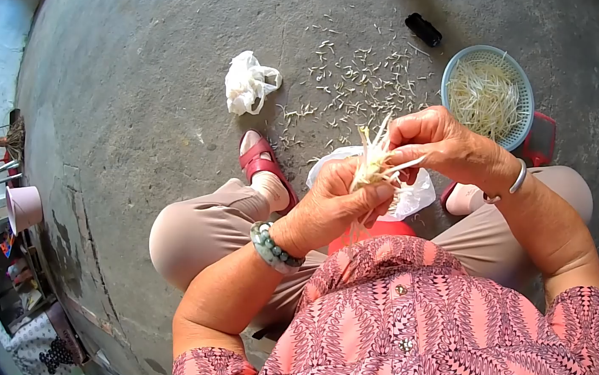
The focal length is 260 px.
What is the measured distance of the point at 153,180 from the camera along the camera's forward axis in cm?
87.1

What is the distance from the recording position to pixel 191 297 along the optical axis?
28.0 centimetres

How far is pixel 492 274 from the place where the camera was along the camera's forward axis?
322 millimetres

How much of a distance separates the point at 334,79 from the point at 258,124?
0.25 m

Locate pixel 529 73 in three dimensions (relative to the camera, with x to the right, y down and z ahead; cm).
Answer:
(72.8, -36.5, 53.2)

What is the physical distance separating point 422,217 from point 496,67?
48.9 centimetres

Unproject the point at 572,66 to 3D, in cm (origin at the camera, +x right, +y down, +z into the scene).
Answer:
(99.5, -44.6, 47.3)

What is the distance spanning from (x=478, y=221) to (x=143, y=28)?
1.30 meters

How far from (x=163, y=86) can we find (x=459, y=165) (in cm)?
94.3

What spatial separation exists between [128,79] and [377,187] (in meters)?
1.11

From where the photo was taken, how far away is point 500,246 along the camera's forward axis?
306 millimetres

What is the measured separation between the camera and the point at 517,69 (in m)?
0.46

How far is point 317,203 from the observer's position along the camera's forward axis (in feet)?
0.80

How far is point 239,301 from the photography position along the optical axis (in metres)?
0.27

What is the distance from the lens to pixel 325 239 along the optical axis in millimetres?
244

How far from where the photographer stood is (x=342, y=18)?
2.058 feet

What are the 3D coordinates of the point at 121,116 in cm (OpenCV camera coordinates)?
(-77.6, -27.3, 89.0)

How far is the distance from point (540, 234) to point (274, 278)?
1.014ft
